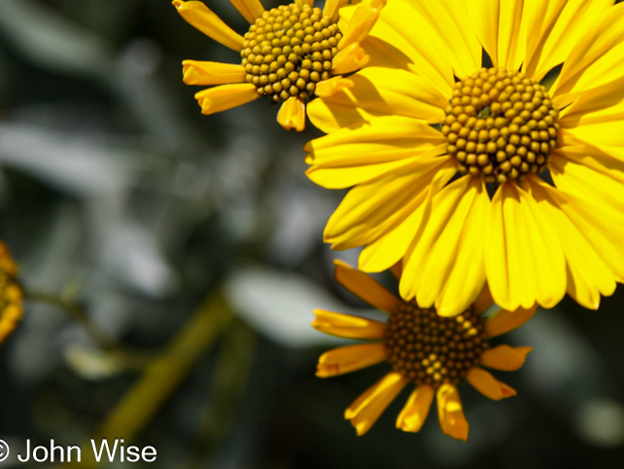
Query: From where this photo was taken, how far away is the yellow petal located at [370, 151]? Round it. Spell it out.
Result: nine centimetres
